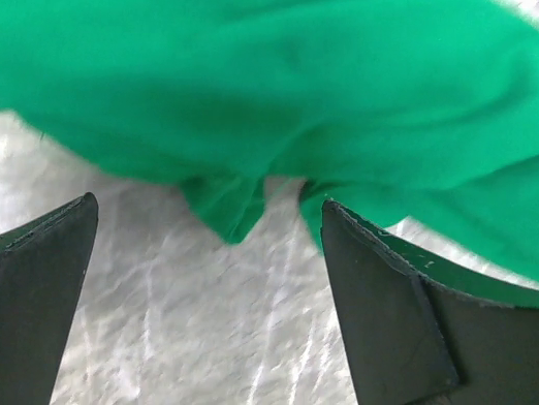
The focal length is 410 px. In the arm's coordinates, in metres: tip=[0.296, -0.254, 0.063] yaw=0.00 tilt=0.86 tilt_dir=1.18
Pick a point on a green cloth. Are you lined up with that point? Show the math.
Green cloth: pixel (208, 53)
Spot straight below the gripper: (171, 186)
Gap right in the picture ≈ 0.000 m
Gap up in the picture ≈ 0.056 m
Picture right, in the arm's axes = (cos(yaw), sin(yaw)) = (cos(0.00), sin(0.00)) = (1.000, 0.000)
Picture up, in the arm's axes = (-sin(yaw), cos(yaw)) = (0.000, 1.000)
Move = gap right · picture right + gap up · picture up = 0.000 · (1.000, 0.000) + 0.056 · (0.000, 1.000) = (0.000, 0.056) m
New position = tip + move = (0.296, -0.254) + (0.000, 0.056) = (0.296, -0.198) m
Length of the move = √(0.000² + 0.056²) = 0.056 m
Lined up (within 0.02 m)? 0.056 ≥ 0.02, so no
